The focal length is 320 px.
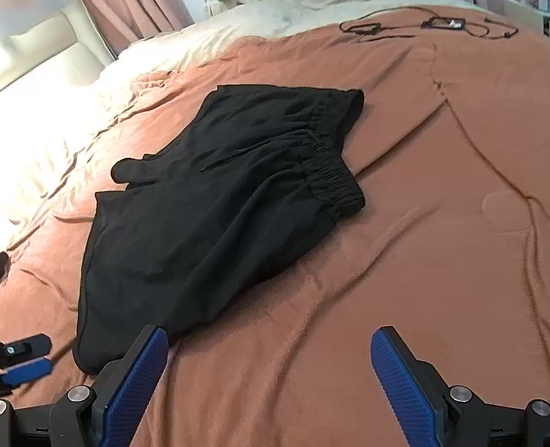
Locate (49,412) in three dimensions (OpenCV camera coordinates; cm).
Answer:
(-5.9, 4.8, 5.7)

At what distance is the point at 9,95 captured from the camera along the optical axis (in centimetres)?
103.2

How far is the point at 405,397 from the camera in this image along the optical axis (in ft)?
0.255

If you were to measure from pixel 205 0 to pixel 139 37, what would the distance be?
416mm

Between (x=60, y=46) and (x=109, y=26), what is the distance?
29.9 centimetres

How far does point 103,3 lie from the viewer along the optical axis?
127.3 cm

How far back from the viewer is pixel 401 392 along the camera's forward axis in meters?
0.081

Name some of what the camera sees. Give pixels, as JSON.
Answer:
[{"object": "bedspread", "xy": [452, 234]}, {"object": "phone", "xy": [431, 23]}, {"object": "shorts", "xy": [221, 213]}]

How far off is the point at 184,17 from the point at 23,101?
0.937 m

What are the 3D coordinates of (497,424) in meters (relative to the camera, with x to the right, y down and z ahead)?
(0.058, 0.050, 0.055)

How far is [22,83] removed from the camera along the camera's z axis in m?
1.088

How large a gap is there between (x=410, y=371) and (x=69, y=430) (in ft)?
0.302

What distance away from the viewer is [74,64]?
1.368 m

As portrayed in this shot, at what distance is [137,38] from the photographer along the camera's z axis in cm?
142.8

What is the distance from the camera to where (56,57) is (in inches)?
49.55
